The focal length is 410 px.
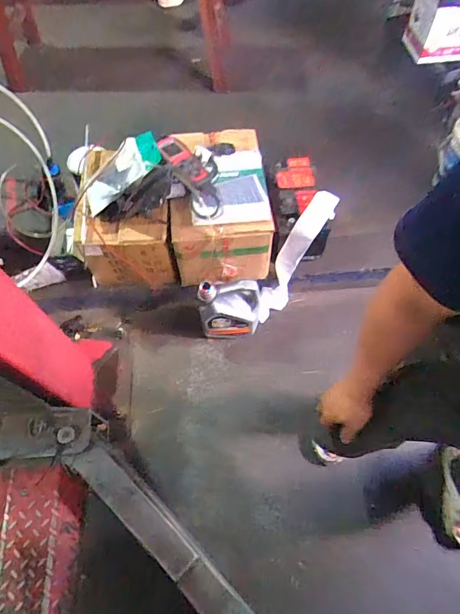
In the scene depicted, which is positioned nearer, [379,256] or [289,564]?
[289,564]

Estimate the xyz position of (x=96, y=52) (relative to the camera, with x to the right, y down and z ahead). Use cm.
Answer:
(-76.0, -144.7, 235.0)

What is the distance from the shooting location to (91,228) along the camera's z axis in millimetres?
1227

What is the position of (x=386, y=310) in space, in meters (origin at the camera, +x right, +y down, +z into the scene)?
(0.200, 0.005, 0.528)

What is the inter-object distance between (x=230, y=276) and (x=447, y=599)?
1.108m

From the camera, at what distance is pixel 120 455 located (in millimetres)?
1217

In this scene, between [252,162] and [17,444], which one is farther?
[252,162]

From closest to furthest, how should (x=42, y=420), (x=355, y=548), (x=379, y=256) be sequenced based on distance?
(x=42, y=420) → (x=355, y=548) → (x=379, y=256)

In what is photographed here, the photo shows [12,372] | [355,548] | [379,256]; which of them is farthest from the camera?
[379,256]

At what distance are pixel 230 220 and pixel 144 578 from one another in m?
1.043

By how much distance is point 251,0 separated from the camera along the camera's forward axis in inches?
87.87

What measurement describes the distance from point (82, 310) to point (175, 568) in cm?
88.1

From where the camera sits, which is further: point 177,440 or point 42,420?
point 177,440

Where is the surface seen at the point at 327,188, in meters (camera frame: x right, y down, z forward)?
(0.332, -0.404, 1.406)

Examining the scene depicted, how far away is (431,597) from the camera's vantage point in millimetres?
1139

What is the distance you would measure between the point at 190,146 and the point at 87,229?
410mm

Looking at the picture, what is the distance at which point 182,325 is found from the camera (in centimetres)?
150.8

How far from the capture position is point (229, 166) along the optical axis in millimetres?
1311

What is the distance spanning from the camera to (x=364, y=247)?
5.004ft

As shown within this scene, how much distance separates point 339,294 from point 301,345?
10.72 inches

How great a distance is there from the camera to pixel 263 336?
1.462m

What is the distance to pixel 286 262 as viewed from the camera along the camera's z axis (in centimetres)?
140.4

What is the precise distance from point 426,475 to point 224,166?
1127 mm
